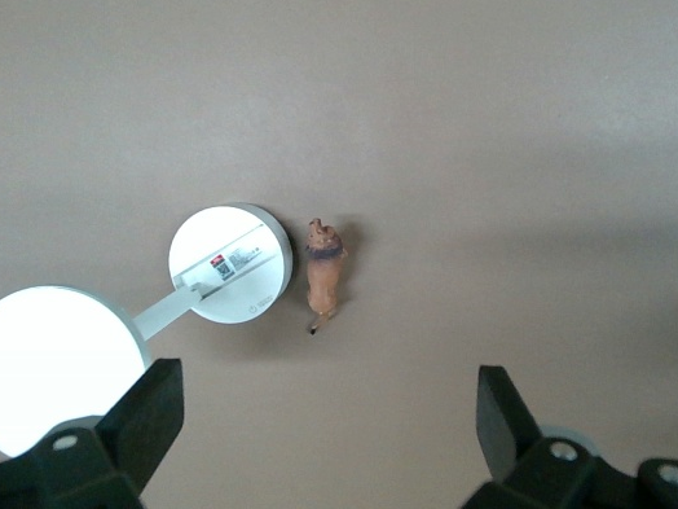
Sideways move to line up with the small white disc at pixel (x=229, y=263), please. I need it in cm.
Just about 12.4 cm left.
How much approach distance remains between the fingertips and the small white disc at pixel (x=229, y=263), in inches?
13.3 in more.
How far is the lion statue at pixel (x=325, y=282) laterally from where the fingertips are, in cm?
That's 2.5 cm left.
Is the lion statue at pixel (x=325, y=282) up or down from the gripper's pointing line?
Move the gripper down.
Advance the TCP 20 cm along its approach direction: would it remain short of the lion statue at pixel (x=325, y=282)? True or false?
True.
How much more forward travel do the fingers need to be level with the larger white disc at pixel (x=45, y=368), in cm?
Approximately 14.6 cm.
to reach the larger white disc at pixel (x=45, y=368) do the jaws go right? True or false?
False.
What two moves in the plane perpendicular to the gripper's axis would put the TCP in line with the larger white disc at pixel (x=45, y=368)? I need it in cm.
You'd move 19.0 cm left and 5.5 cm down.
